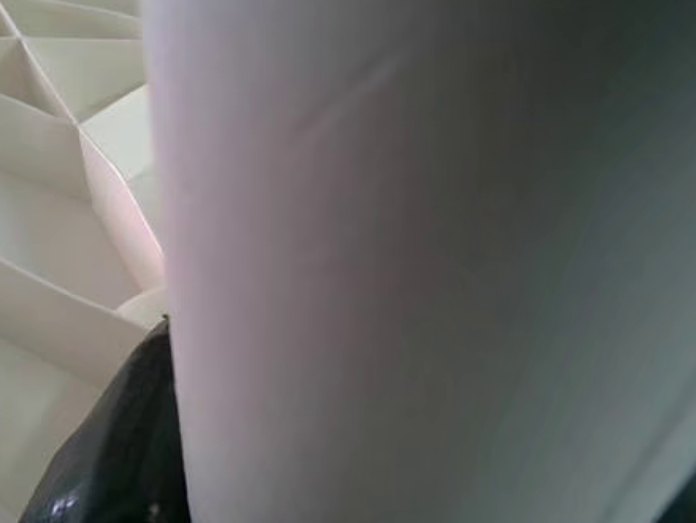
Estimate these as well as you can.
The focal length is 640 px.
How far is the leg at pixel 454,236 from me, looking through this camera? (Unit: cm)
Answer: About 4.6 centimeters.
Judging from the image, how far is the leg at pixel 454,236 from the spot at pixel 137,444? (Unit: cm)
Answer: About 3.5 centimeters.
Distance of the spot at pixel 549,45 from camera < 8.3 centimeters?
Answer: Yes.
Measure the spot at pixel 549,45 to the spot at pixel 687,167, straight line. (Unit: cm)
Answer: About 1.3 centimeters.
The spot at pixel 137,444 is how far from the camera? (Unit: cm)
Answer: About 5.9 centimeters.
Please verify whether the lens is less than 6 centimeters from the spot at pixel 411,248.
Answer: Yes.
